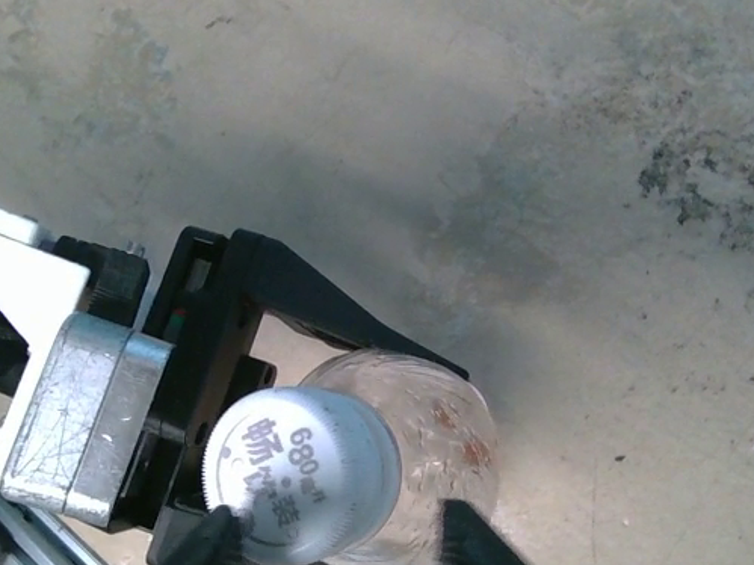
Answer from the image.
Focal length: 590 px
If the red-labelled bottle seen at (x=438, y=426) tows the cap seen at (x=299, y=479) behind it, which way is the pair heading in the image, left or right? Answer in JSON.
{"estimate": "right"}
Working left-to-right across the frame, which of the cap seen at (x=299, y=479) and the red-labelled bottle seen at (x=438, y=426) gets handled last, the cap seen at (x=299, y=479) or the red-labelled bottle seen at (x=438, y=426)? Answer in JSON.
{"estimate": "the red-labelled bottle"}
